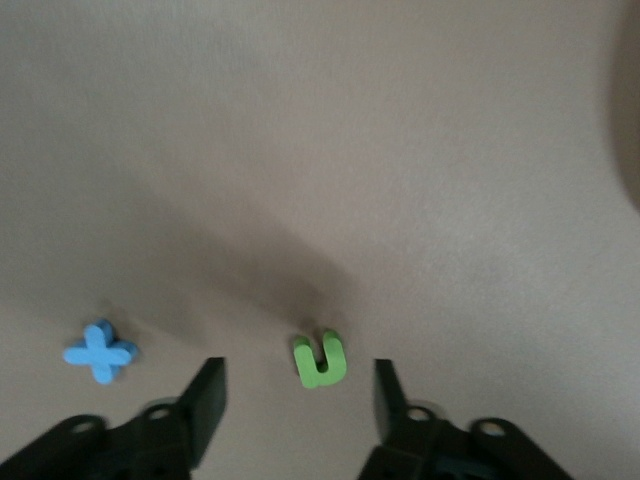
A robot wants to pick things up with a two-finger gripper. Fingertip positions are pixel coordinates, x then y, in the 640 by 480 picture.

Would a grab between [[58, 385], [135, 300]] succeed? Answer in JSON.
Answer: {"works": true}

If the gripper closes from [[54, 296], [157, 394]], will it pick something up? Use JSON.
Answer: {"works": true}

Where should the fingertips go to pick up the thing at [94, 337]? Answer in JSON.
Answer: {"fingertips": [[62, 318], [143, 379]]}

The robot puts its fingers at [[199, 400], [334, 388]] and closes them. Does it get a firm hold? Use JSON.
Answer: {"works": false, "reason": "slips"}

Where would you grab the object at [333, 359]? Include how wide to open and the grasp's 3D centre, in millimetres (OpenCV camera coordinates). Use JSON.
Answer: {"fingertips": [[275, 366], [366, 346]], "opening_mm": 45, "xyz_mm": [-1, 55, 189]}

